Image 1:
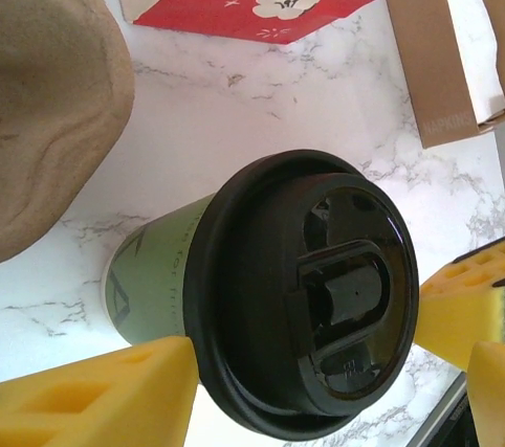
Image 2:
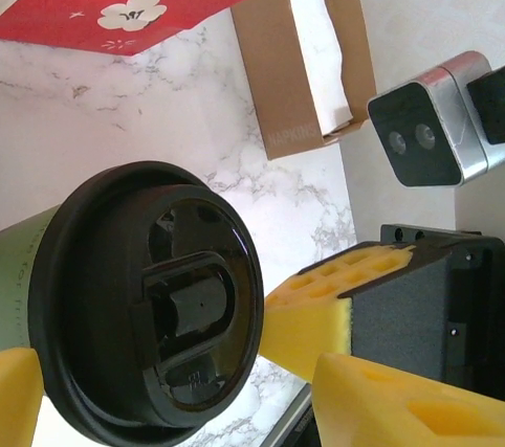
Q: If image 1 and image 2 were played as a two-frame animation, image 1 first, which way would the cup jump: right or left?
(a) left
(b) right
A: a
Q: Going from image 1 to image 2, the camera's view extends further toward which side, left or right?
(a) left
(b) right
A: b
